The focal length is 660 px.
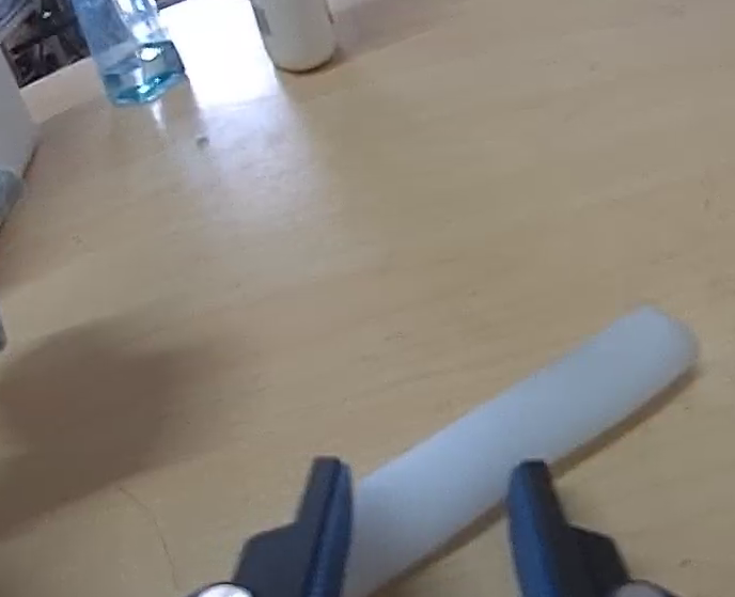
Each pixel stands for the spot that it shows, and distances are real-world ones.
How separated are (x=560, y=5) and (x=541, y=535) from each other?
30.2cm

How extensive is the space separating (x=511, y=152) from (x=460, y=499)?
136mm

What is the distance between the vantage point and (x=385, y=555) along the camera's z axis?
0.123 metres

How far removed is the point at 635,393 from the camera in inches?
5.27

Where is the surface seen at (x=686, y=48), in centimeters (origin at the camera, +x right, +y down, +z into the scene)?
(14.1, -11.4, 25.4)

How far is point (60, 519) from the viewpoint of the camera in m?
0.156

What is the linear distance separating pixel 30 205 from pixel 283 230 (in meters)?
0.163

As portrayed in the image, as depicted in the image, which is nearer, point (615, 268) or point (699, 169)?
point (615, 268)

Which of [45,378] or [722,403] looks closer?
[722,403]

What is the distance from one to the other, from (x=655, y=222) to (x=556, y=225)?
30 mm

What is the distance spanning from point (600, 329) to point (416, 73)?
0.179 m

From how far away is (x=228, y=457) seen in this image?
0.521 ft

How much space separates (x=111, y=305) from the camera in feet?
0.713

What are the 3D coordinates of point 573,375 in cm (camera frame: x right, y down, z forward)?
(4.5, 1.7, 13.9)

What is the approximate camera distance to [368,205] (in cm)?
21.9

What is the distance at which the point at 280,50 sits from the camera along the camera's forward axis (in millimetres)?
309

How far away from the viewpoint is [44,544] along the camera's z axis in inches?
5.96

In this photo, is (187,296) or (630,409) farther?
(187,296)

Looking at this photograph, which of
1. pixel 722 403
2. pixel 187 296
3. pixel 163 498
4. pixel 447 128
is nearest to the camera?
pixel 722 403

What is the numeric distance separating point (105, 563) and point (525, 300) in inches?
5.06

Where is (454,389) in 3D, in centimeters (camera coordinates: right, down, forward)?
(2.1, 2.2, 15.6)

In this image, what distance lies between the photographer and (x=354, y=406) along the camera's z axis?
0.161 m

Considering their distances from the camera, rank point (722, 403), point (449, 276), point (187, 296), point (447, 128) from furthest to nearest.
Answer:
point (447, 128), point (187, 296), point (449, 276), point (722, 403)
